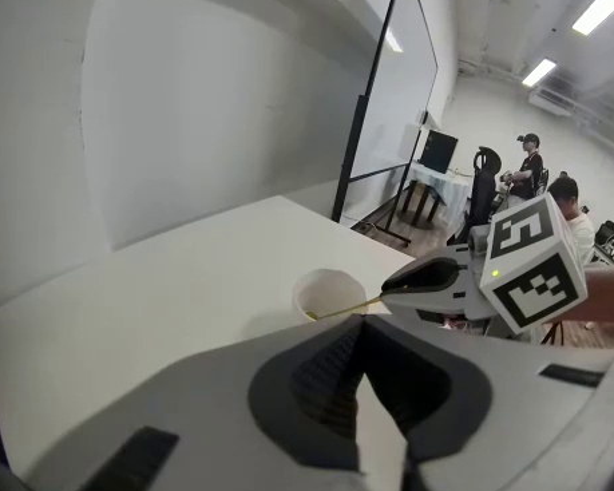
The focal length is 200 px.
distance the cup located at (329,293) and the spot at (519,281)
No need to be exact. 244 mm
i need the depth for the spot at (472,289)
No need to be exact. 138 mm
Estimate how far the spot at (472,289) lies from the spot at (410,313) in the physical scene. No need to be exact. 67 mm
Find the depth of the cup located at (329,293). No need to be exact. 304 mm
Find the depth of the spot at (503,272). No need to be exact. 93 mm
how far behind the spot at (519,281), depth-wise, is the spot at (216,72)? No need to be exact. 352 mm
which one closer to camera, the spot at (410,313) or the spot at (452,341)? The spot at (452,341)
